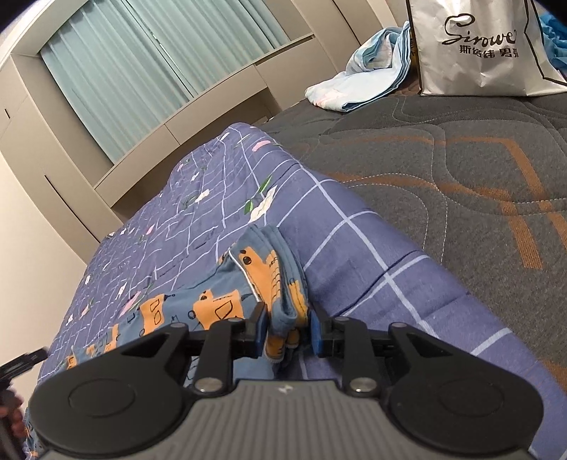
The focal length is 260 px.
> Where in the image can you see the checked quilt?
column 372, row 255
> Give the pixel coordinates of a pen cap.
Not in the image
